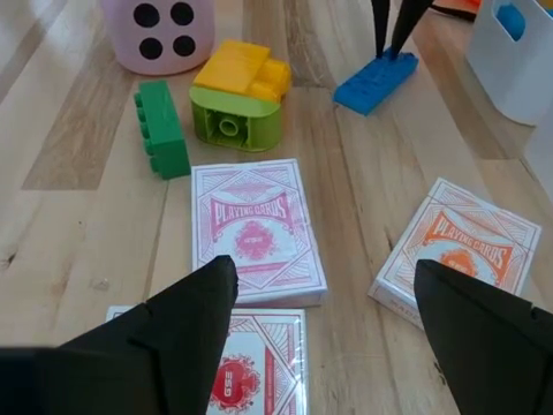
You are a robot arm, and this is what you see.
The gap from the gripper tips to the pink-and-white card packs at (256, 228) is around 3.9 in.
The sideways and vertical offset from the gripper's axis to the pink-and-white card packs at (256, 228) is 1.2 in to the left and 1.0 in down.
